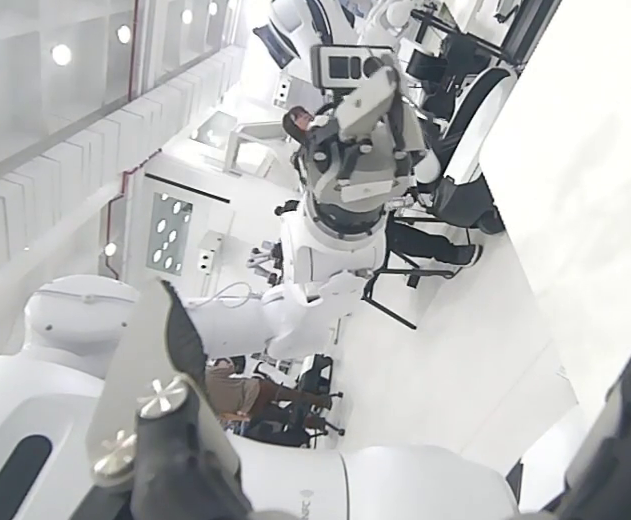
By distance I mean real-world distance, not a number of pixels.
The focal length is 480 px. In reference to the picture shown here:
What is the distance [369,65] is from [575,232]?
0.739 ft

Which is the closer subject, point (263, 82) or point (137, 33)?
point (137, 33)

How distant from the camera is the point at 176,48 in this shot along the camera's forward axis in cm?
605.0

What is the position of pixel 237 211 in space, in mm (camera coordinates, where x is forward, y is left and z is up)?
(5798, 811, 615)

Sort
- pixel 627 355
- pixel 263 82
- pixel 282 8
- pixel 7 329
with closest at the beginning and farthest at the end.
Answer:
pixel 627 355 < pixel 282 8 < pixel 7 329 < pixel 263 82

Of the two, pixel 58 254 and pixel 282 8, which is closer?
pixel 282 8

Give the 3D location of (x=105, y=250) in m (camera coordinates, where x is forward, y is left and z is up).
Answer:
(6.131, 2.387, 0.140)

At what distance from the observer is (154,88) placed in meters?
5.944

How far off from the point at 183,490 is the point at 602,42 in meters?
0.511

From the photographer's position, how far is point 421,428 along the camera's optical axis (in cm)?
229.9

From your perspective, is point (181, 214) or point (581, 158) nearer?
point (581, 158)

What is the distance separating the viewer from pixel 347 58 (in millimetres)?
364

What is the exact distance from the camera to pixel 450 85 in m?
2.556

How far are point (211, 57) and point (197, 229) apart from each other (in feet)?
7.268

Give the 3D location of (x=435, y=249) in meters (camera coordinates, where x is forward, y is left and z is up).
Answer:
(2.289, -0.667, 0.066)

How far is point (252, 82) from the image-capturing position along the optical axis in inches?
247.68

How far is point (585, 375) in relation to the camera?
0.291 metres

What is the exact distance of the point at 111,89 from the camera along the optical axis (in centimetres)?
580.7

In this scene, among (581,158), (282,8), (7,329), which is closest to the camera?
(581,158)

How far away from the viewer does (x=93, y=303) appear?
1.987 ft

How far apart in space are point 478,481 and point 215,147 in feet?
19.701

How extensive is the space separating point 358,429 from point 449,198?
2.214 metres

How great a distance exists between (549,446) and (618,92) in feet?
2.161
